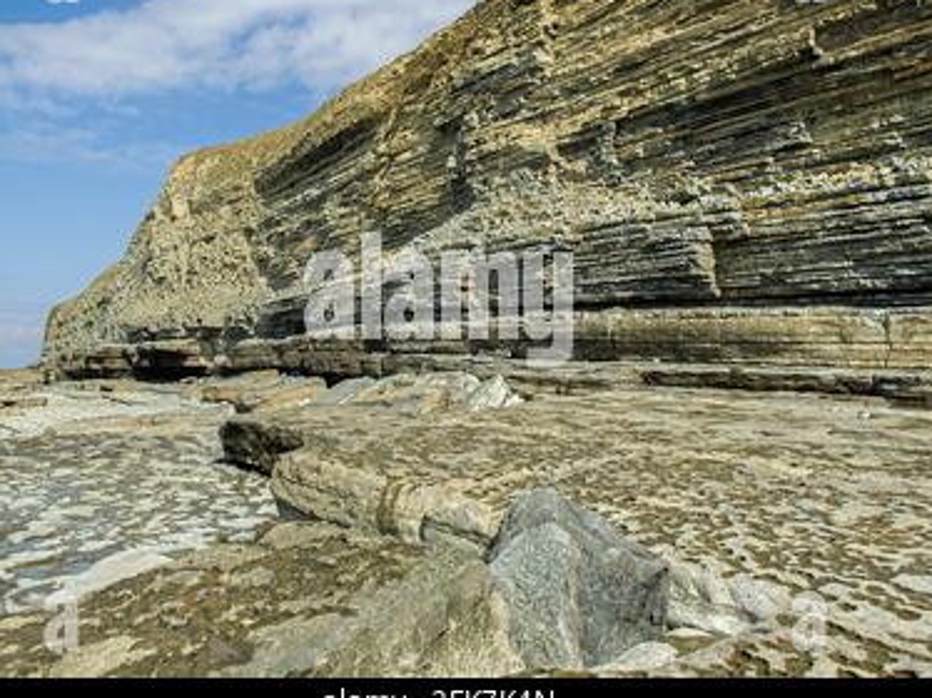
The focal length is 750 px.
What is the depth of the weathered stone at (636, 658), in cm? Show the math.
Edges: (598, 675), (675, 647)
Real size ≈ 29.9 cm
Size in the image = √((675 − 598)² + (675 − 647)²) = 82 px
Depth = focal length × real size ÷ size in the image = 750 × 29.9 ÷ 82 = 273.5 cm
